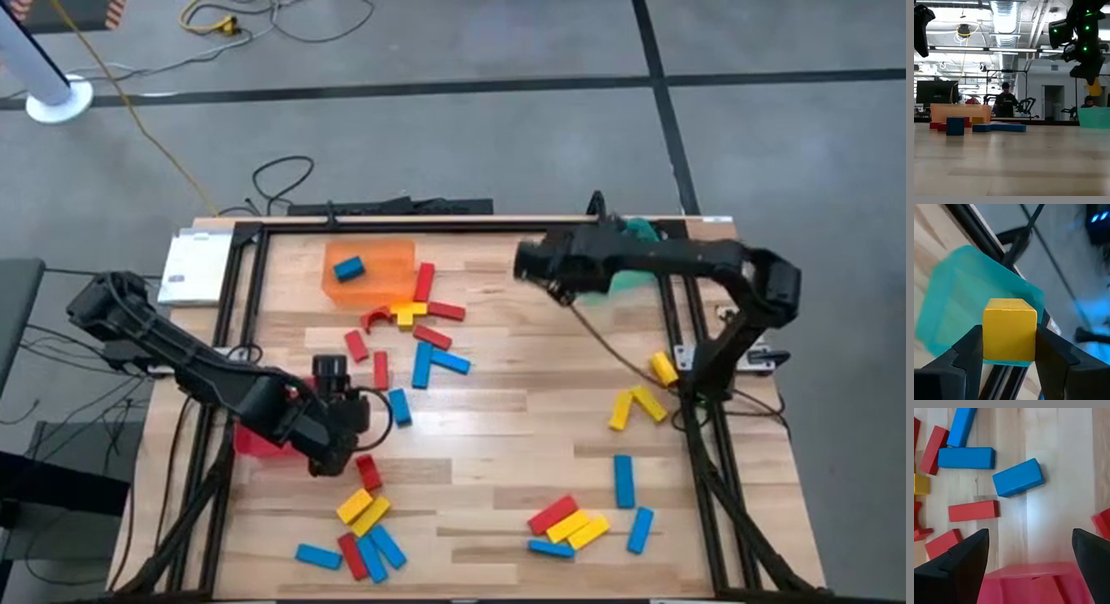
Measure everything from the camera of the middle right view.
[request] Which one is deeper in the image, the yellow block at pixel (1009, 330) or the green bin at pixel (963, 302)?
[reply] green bin
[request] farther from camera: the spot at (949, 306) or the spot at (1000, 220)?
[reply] spot at (1000, 220)
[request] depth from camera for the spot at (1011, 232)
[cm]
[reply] 32.5
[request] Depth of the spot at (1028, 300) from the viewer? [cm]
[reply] 32.1
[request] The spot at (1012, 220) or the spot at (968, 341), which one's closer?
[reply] spot at (968, 341)
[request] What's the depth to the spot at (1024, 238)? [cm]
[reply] 30.2
